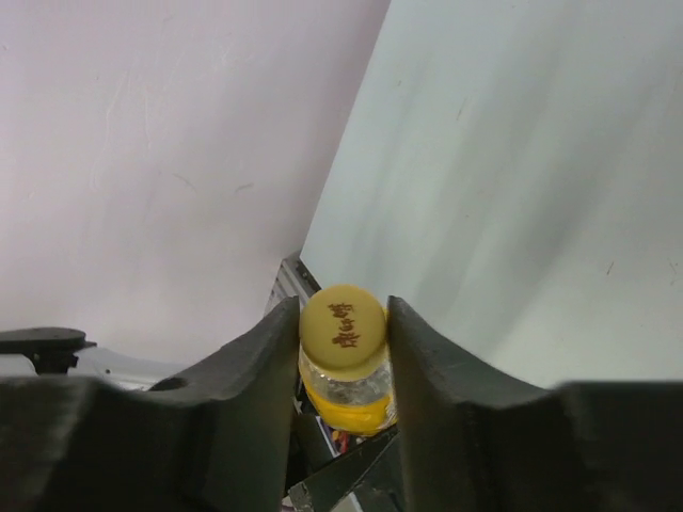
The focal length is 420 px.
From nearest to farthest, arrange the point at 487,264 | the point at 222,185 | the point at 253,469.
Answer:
1. the point at 253,469
2. the point at 487,264
3. the point at 222,185

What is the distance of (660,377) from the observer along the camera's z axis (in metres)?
0.274

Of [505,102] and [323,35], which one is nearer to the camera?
[505,102]

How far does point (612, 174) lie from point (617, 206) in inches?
1.04

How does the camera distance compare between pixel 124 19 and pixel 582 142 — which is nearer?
pixel 582 142

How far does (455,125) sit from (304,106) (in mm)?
311

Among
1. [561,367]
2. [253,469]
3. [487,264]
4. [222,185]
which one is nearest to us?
[253,469]

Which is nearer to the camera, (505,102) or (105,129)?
(505,102)

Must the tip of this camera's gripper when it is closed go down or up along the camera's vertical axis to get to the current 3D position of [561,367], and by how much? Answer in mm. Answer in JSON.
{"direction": "down", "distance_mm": 70}

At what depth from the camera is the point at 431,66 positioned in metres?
0.514

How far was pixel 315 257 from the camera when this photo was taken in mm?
704

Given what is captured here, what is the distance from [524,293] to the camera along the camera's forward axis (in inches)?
14.39

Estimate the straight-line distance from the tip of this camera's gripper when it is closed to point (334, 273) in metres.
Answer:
0.496

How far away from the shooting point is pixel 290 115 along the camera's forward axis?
688 mm

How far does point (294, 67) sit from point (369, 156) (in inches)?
7.78

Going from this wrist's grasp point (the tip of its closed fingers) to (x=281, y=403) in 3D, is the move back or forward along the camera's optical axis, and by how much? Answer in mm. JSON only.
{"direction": "back", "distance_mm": 45}

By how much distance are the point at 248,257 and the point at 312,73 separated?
34.2 centimetres

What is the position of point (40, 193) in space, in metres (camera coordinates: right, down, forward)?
(-0.440, -0.094, 0.593)

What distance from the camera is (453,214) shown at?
1.479ft

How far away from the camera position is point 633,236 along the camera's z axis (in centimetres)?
29.8

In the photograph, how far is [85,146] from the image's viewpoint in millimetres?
589

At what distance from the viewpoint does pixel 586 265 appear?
12.74 inches

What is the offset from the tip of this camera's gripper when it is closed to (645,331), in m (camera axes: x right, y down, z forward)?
(0.207, 0.033, 0.135)

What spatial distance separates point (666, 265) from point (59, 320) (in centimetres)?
81.2

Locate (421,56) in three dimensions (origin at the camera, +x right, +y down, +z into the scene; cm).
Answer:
(9.6, -26.1, 53.4)

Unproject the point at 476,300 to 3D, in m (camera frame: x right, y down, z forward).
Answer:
(0.128, 0.041, 0.409)
